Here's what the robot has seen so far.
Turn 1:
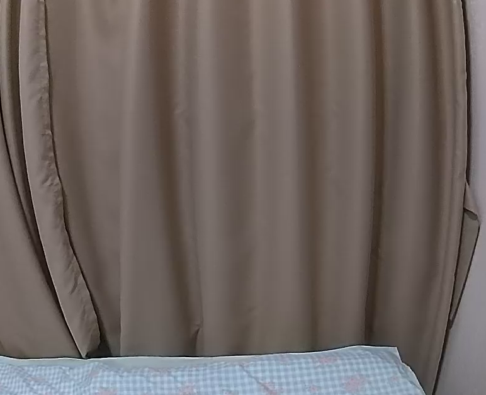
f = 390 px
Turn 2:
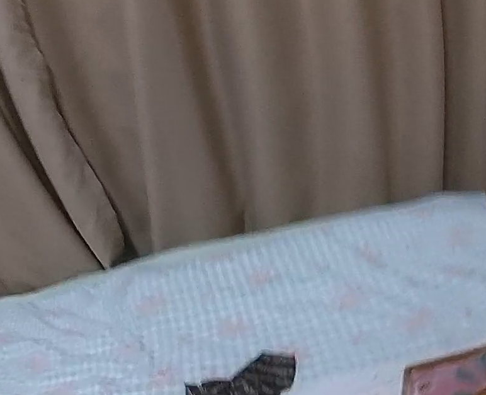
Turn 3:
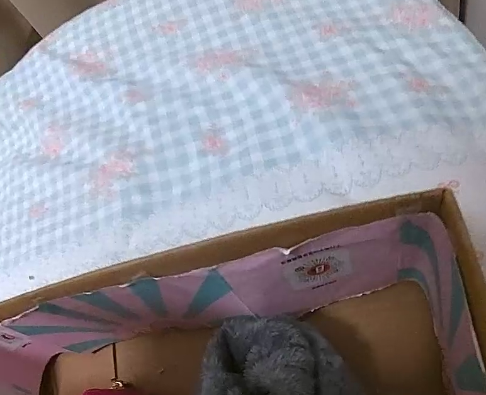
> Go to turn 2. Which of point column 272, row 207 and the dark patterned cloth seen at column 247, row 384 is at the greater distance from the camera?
It's point column 272, row 207.
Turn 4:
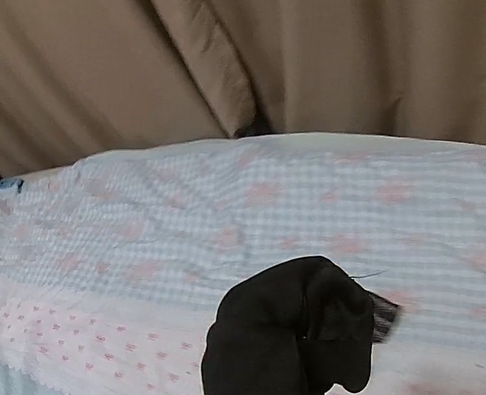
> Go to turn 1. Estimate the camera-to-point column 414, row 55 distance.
81.5 centimeters from the camera.
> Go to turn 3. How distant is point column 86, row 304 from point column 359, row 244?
Looks like 14.1 centimeters.
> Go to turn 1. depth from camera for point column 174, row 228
About 95.6 centimeters from the camera.
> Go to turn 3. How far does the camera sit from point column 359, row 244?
Approximately 15.4 centimeters.
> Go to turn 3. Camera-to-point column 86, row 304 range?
It's 18.8 centimeters away.
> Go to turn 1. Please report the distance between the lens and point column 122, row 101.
Approximately 86.0 centimeters.
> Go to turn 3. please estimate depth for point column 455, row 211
12.6 centimeters or so.
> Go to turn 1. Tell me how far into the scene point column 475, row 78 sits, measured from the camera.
80.5 centimeters.
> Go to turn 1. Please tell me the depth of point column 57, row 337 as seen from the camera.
95.0 centimeters or so.
